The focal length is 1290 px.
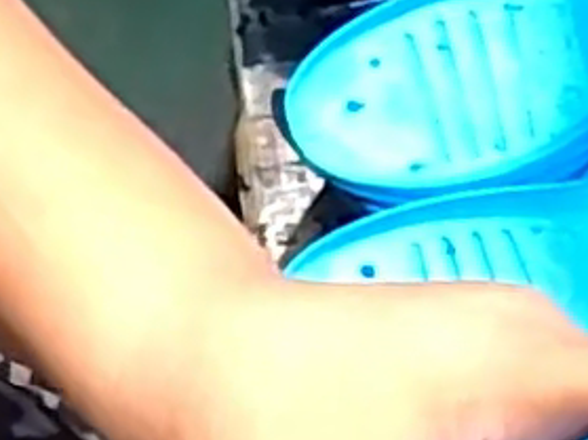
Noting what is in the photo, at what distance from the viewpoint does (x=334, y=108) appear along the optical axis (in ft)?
1.65

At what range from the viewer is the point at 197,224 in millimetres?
283

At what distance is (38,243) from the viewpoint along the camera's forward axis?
0.906ft

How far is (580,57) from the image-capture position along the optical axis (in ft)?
1.66

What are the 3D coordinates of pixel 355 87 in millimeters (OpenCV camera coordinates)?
(24, -52, 510)

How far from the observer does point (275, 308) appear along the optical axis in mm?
257

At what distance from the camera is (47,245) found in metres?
0.28

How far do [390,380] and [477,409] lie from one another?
0.058ft

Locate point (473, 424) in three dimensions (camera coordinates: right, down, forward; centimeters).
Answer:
(3.1, 3.5, 22.2)

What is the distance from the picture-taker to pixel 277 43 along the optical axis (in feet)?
1.93

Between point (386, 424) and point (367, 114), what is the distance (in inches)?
11.37

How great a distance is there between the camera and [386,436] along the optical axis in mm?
228

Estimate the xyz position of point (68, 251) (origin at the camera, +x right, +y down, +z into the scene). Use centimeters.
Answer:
(-4.7, 0.7, 27.5)

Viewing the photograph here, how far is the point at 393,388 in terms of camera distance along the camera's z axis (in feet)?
0.76
